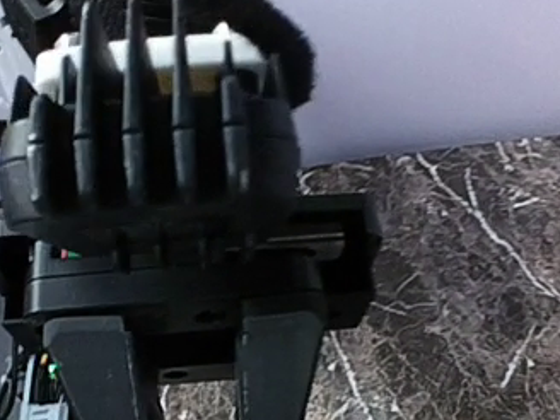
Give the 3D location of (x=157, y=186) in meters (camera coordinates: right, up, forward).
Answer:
(-0.018, 0.004, 0.087)

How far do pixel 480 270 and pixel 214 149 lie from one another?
56.0 centimetres

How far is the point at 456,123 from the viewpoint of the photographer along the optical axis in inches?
31.86

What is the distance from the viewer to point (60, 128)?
8.9cm

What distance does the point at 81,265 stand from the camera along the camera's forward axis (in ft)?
0.434

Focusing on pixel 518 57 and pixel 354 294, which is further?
pixel 518 57

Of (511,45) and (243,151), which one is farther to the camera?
(511,45)

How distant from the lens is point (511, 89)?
78.8 cm

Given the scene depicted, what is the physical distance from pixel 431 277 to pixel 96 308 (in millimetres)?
511

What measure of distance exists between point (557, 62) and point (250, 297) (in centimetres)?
79.2

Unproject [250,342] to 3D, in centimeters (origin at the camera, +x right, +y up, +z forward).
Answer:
(-0.7, -3.0, 12.9)

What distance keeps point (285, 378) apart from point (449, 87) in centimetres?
71.5

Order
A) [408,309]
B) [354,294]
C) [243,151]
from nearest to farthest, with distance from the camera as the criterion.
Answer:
[243,151]
[354,294]
[408,309]

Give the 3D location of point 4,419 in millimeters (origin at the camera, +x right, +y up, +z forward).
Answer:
(-269, -196, 497)

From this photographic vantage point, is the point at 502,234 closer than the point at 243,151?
No

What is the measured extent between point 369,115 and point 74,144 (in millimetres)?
719

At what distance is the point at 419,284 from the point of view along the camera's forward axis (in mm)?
588

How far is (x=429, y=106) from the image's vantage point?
78.6cm

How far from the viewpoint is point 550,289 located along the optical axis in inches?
22.26

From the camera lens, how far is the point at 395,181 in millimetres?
722

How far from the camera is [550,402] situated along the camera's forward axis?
46.4 cm

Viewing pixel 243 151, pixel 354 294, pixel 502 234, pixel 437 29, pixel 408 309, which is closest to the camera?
pixel 243 151

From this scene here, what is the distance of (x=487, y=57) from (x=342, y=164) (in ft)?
0.827
